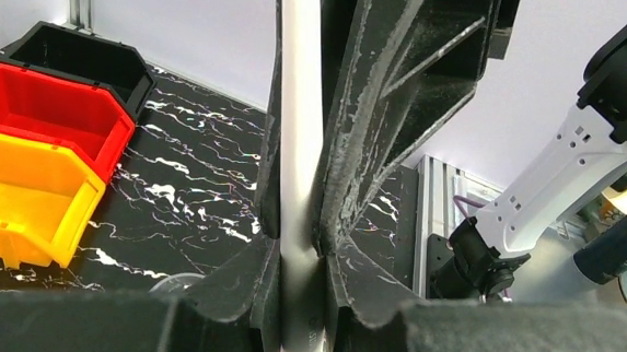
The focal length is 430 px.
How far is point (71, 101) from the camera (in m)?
0.580
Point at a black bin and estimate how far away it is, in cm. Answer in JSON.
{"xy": [57, 51], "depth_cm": 66.4}
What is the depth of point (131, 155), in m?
0.617
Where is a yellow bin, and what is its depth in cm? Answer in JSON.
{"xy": [27, 195], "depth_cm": 51.7}
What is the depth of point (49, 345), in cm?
3.1
